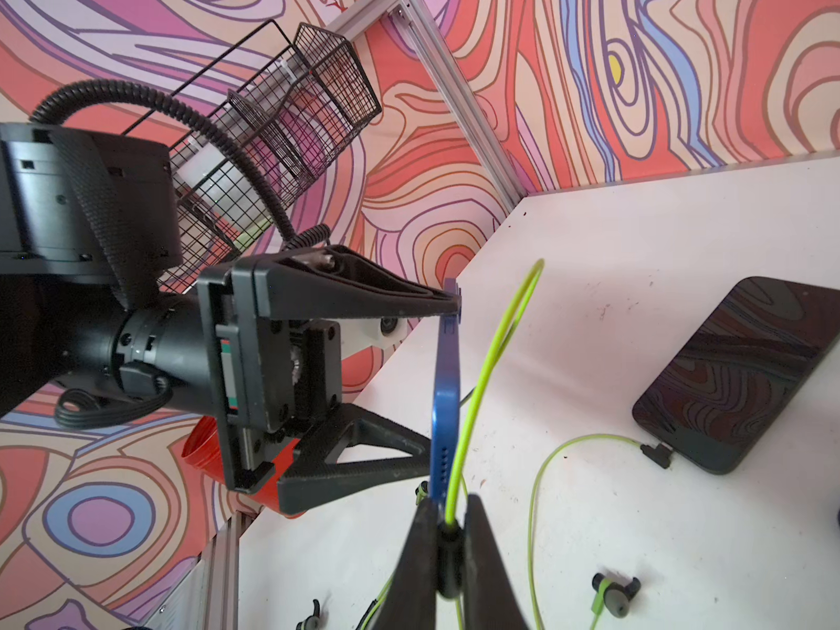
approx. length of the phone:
15 cm
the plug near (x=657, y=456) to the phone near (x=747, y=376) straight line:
8 cm
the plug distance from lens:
25 cm
